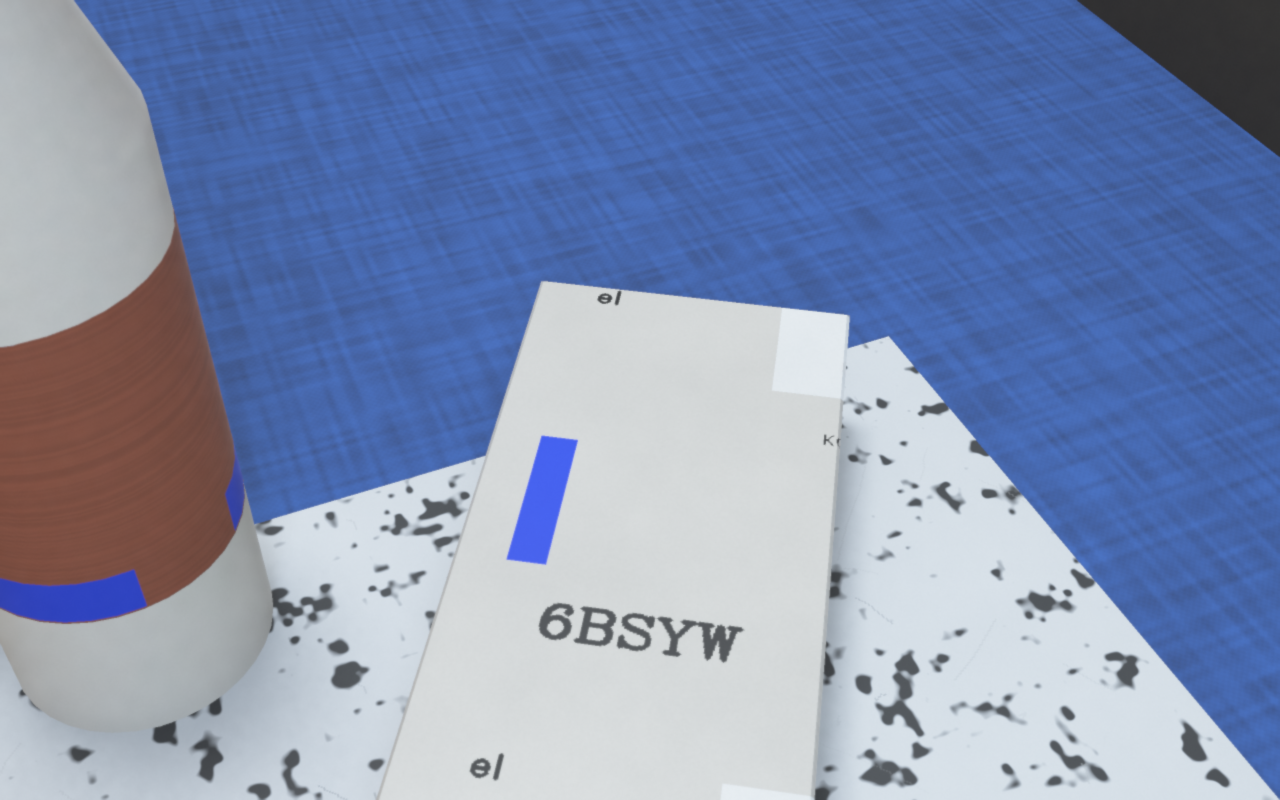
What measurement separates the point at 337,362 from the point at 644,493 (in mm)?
127

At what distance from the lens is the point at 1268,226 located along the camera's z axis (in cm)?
46.5

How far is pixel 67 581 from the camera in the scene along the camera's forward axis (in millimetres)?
284

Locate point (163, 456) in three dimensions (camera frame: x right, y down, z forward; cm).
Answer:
(-9.2, 1.1, 27.8)

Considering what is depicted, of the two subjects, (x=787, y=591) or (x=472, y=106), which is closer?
(x=787, y=591)

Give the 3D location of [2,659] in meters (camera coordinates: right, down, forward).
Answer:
(-0.149, 0.061, 0.335)

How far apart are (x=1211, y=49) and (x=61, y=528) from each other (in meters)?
0.567

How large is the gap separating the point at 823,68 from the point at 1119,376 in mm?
179

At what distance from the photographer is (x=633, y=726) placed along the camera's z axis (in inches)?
11.03

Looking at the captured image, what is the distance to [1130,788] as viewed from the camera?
316 mm

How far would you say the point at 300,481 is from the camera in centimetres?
37.7

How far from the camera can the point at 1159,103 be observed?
0.517m

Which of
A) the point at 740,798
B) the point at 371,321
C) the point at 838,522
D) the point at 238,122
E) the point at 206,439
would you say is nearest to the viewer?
the point at 740,798

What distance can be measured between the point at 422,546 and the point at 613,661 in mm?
88

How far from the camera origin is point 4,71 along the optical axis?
0.728ft

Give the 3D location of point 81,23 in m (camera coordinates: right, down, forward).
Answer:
(-0.093, -0.063, 0.239)

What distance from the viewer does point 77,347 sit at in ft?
0.818

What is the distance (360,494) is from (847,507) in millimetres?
127

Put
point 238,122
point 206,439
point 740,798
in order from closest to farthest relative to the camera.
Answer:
1. point 740,798
2. point 206,439
3. point 238,122

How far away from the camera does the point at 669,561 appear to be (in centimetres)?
31.0

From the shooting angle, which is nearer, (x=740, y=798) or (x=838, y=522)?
(x=740, y=798)

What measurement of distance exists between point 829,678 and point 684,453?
0.063m

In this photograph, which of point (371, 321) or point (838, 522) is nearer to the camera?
point (838, 522)
